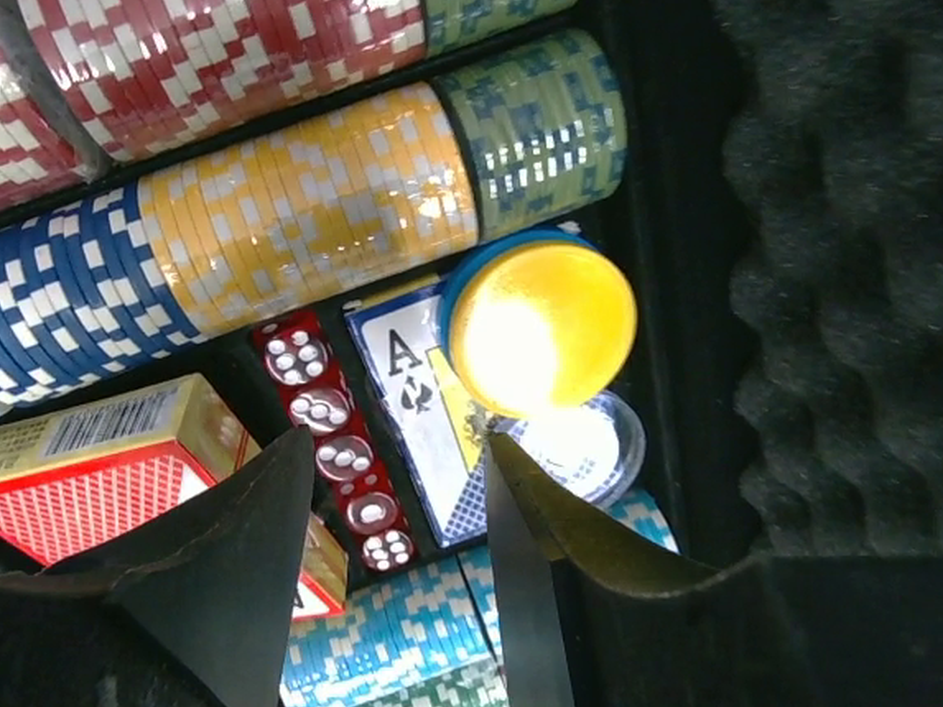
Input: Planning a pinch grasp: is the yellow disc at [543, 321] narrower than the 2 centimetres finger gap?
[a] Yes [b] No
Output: [b]
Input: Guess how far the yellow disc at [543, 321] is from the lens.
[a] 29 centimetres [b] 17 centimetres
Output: [b]
